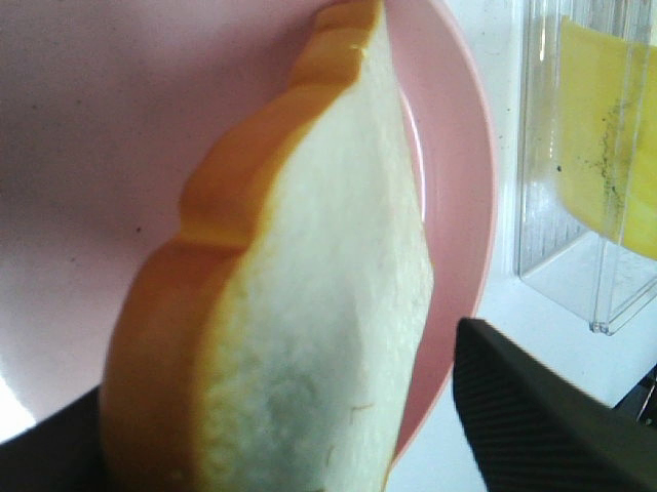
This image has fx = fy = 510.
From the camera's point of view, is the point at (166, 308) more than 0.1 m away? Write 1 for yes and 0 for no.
0
